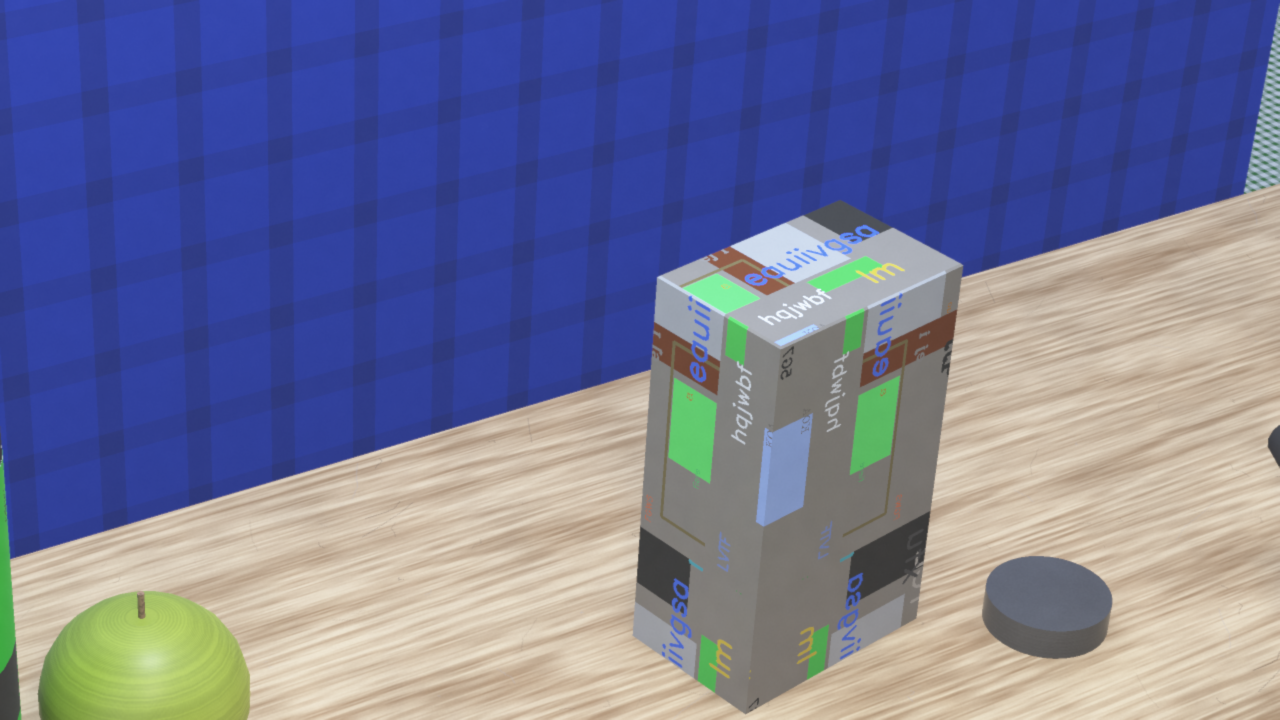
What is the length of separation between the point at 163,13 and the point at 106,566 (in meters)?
0.336

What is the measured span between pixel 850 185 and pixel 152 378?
44.4 centimetres

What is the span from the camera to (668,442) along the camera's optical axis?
3.495ft

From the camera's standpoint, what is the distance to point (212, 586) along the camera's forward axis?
1.136 meters

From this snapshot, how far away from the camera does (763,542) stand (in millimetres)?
1044

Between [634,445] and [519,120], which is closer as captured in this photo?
[634,445]

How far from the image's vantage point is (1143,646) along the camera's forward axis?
3.730ft

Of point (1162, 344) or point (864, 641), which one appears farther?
point (1162, 344)

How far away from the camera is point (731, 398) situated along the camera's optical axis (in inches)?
40.53

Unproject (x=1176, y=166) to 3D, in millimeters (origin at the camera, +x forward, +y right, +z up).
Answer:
(1842, 343, 124)

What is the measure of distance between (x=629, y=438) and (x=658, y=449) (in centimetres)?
17.3

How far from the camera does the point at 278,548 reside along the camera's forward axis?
45.68 inches

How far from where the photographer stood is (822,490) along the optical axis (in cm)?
105.7

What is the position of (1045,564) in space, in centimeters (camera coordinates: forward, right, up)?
(115.7, 16.3, -8.2)

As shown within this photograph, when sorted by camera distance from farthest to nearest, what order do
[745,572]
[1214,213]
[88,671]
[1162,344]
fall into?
[1214,213] > [1162,344] > [745,572] > [88,671]

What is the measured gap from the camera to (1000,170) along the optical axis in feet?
5.745

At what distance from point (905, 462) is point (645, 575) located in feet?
0.356

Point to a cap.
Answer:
(1047, 607)
